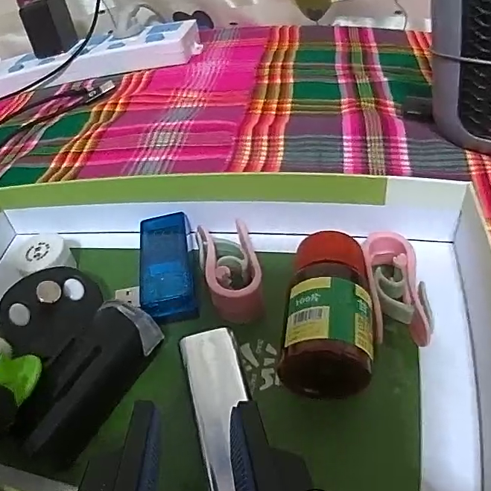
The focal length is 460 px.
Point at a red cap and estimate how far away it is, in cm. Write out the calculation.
Location: (324, 246)
Opposite edges: (296, 250), (363, 256)
Size in pixels = sqrt((363 - 296)^2 + (256 - 250)^2) = 67 px
Physical size: about 2.5 cm
Distance = focal length * physical size / size in pixels = 460 * 2.5 / 67 = 17.2 cm
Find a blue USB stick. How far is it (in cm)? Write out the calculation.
Location: (166, 242)
Opposite edges: (139, 269), (193, 265)
Size in pixels = sqrt((193 - 139)^2 + (269 - 265)^2) = 54 px
Physical size: about 2.3 cm
Distance = focal length * physical size / size in pixels = 460 * 2.3 / 54 = 19.6 cm
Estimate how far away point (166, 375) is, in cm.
17.4
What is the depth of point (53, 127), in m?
0.348
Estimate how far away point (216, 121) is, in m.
0.295
